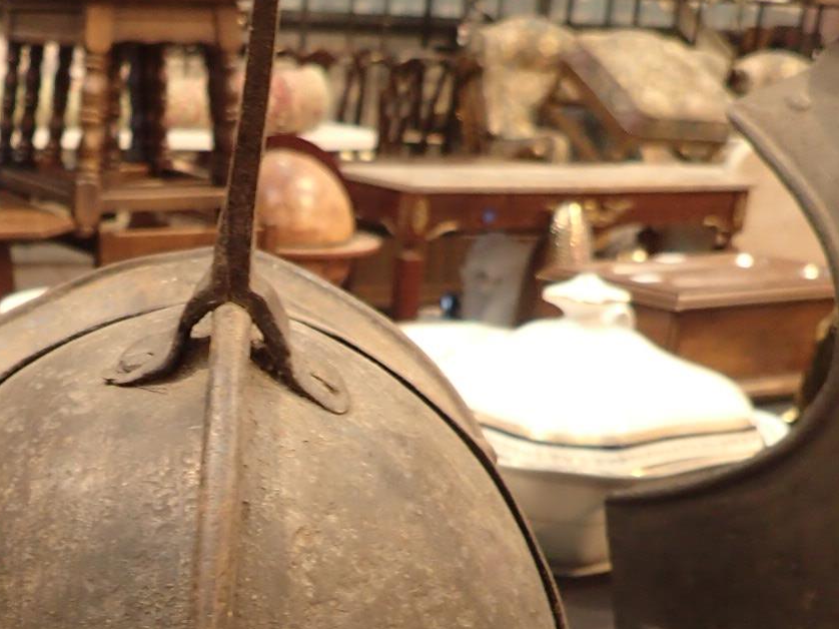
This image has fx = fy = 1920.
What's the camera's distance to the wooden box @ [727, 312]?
206 cm

